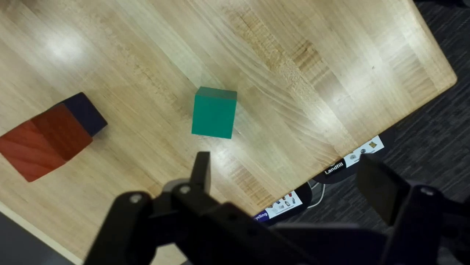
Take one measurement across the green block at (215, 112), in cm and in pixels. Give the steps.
Physical size ≈ 4.3 cm
Edge pixels: (193, 109), (234, 115)
Size in pixels = √((234 - 193)² + (115 - 109)²) = 41 px
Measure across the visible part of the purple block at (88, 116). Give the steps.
Physical size ≈ 4.8 cm
Edge pixels: (72, 97), (100, 130)
Size in pixels = √((100 - 72)² + (130 - 97)²) = 43 px
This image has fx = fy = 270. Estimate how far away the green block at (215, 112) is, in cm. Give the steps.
Distance from the camera = focal length · physical size / size in pixels = 270 · 4.3 / 41 = 28.3 cm
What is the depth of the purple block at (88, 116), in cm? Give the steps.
Distance from the camera = focal length · physical size / size in pixels = 270 · 4.8 / 43 = 30.1 cm
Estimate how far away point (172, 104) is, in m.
0.329
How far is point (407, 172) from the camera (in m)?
1.469
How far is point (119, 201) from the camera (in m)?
0.103
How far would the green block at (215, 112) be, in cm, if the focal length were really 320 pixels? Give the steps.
Distance from the camera = focal length · physical size / size in pixels = 320 · 4.3 / 41 = 33.6 cm
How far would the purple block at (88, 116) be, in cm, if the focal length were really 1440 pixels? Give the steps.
Distance from the camera = focal length · physical size / size in pixels = 1440 · 4.8 / 43 = 160.7 cm
